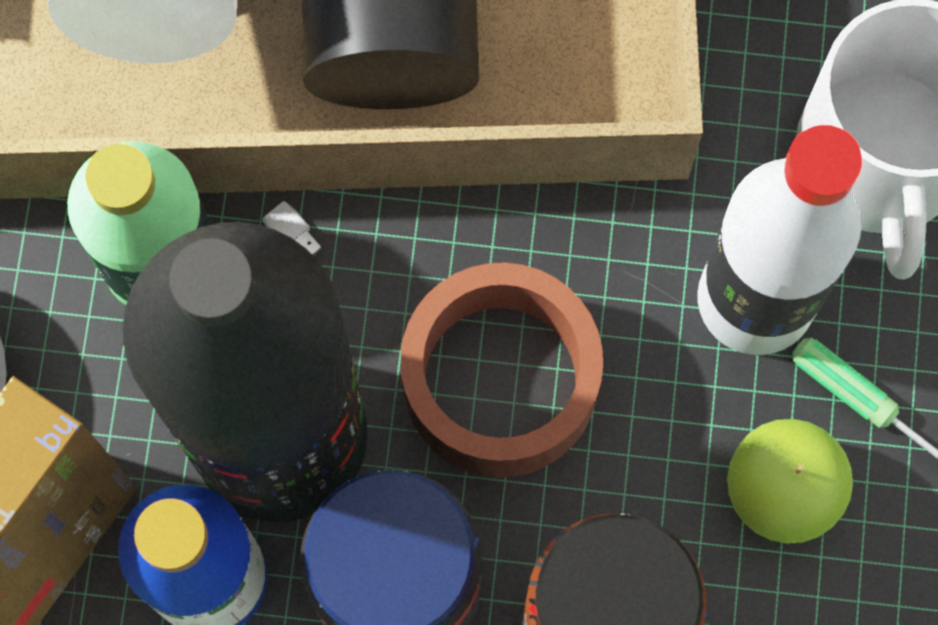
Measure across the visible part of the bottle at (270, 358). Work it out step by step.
Real size ≈ 8.5 cm
Edges: (168, 428), (340, 311)
Apparent size = √((340 - 168)² + (428 - 311)²) = 208 px
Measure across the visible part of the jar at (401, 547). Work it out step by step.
Real size ≈ 8.1 cm
Edges: (301, 547), (480, 547)
Apparent size = 480 - 301 = 179 px
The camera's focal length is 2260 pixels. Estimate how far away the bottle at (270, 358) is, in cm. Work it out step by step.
Distance from the camera = focal length · real size / apparent size = 2260 · 8.5 / 208 = 92.4 cm
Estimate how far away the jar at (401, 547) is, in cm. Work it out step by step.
Distance from the camera = focal length · real size / apparent size = 2260 · 8.1 / 179 = 102.3 cm
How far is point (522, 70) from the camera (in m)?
1.177
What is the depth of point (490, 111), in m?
1.172
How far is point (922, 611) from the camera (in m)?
1.113
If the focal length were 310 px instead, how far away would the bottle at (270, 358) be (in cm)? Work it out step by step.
Distance from the camera = focal length · real size / apparent size = 310 · 8.5 / 208 = 12.7 cm
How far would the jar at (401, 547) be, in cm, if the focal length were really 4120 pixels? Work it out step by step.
Distance from the camera = focal length · real size / apparent size = 4120 · 8.1 / 179 = 186.4 cm
